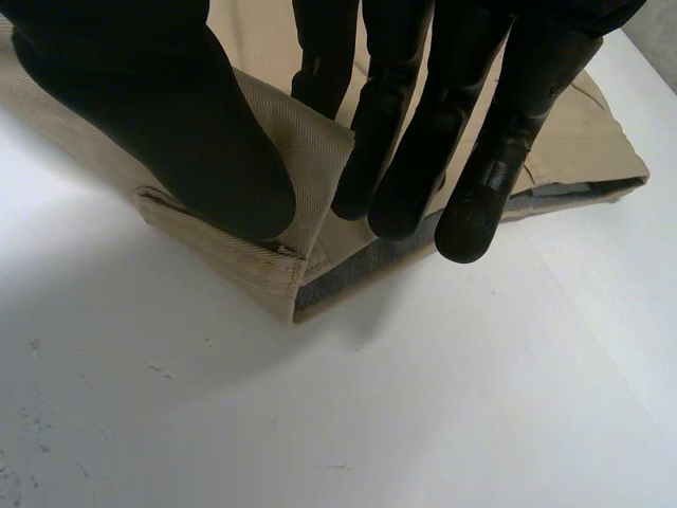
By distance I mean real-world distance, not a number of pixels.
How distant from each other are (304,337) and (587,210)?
0.796 feet

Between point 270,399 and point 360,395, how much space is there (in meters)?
0.033

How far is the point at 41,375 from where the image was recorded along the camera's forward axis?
10.6cm

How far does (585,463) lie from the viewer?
181 millimetres

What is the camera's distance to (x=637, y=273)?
28.0 centimetres

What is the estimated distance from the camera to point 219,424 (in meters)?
0.120

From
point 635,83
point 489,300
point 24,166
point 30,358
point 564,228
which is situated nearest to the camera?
point 30,358

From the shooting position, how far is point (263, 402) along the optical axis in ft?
0.420

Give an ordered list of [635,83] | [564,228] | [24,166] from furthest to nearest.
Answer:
1. [635,83]
2. [564,228]
3. [24,166]

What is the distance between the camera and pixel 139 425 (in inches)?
4.35

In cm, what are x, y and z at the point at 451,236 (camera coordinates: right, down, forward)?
(3.0, -0.4, 10.9)

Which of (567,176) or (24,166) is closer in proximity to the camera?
(24,166)

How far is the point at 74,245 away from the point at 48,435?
0.172ft

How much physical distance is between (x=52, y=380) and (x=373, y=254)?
11.7 centimetres

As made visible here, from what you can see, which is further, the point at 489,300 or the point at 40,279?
the point at 489,300

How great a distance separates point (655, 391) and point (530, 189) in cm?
13.2

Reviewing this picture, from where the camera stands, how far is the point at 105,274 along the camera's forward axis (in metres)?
0.123

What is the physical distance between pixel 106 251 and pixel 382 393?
103 millimetres

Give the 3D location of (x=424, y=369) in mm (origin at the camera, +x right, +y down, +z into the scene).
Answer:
(35, 46, 162)

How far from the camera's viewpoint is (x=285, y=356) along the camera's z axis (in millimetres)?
138

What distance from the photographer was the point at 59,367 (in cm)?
10.8

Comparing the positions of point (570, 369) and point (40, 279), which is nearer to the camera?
point (40, 279)

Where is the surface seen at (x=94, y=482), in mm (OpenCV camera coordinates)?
(-59, 57, 101)
